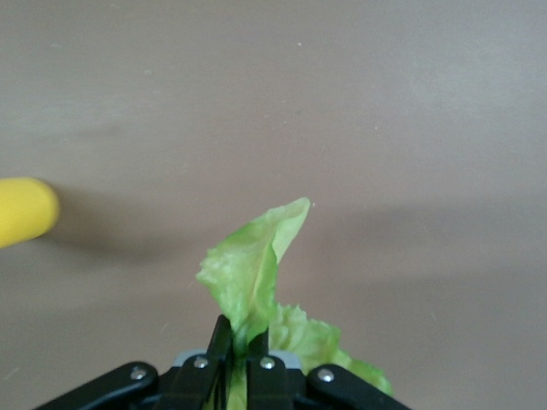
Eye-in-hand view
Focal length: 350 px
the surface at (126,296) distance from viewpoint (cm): 28.4
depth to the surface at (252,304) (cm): 14.8
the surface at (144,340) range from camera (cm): 28.9
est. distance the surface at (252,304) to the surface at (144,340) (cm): 18.6
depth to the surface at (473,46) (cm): 26.6
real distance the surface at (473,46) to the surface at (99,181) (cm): 30.2
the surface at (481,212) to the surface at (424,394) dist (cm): 16.3
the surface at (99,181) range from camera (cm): 27.2
